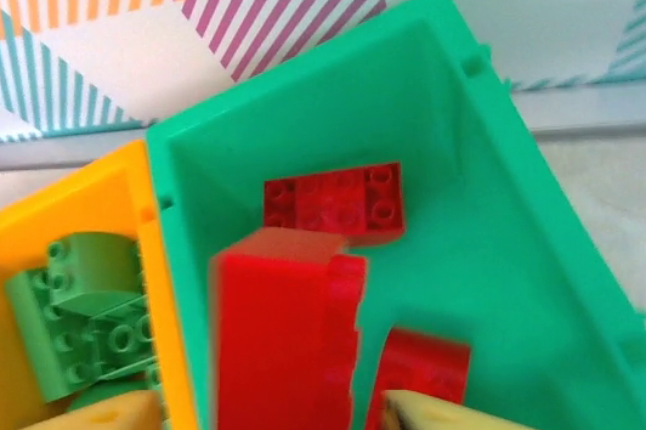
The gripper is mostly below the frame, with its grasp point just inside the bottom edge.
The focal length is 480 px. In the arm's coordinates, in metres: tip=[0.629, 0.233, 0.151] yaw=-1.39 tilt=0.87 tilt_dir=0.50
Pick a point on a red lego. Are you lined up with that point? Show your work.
Red lego: pixel (356, 203)
Where the gripper would land if lowered vertically: (270, 416)
Gap right in the image: about 0.004 m
Gap up in the image: about 0.085 m
Image right, in the arm's axes = (cos(yaw), sin(yaw)) = (cos(-1.39), sin(-1.39)) = (0.180, -0.984)
Image up, in the arm's axes = (-sin(yaw), cos(yaw)) = (0.984, 0.180)
Move = gap right * image right + gap up * image up = 0.004 * (0.180, -0.984) + 0.085 * (0.984, 0.180) = (0.084, 0.011) m
Target = tip + move = (0.629, 0.233) + (0.084, 0.011) = (0.713, 0.244) m
Distance to move = sqrt(0.084^2 + 0.011^2) = 0.085 m
Lined up (within 0.02 m)? 0.085 >= 0.02, so no
